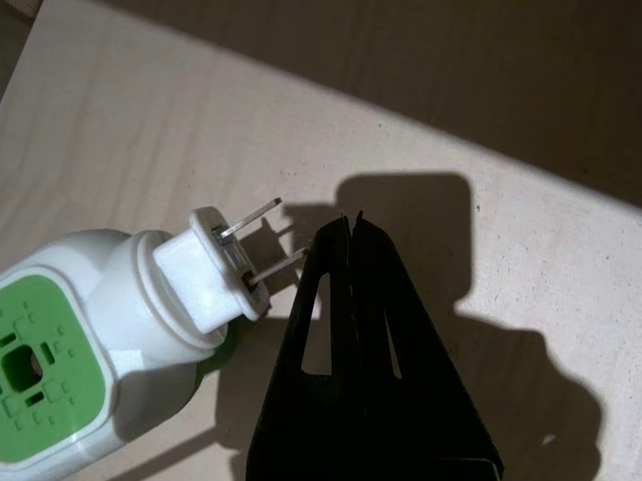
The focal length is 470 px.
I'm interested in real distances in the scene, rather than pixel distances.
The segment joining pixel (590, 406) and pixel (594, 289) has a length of 40 millimeters.
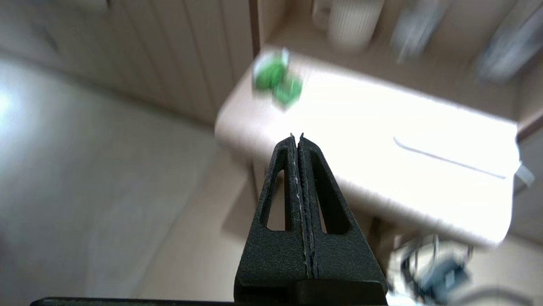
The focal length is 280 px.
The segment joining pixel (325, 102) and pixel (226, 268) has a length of 851 millimeters.
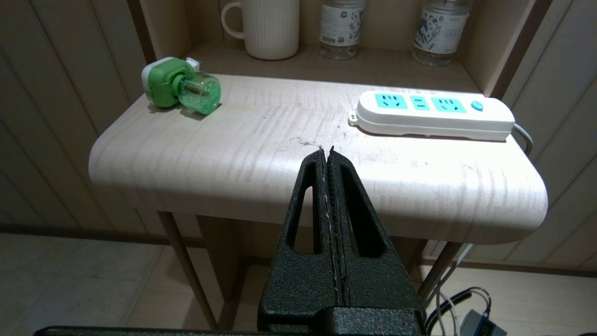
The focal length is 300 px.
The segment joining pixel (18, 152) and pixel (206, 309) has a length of 703 millimeters.
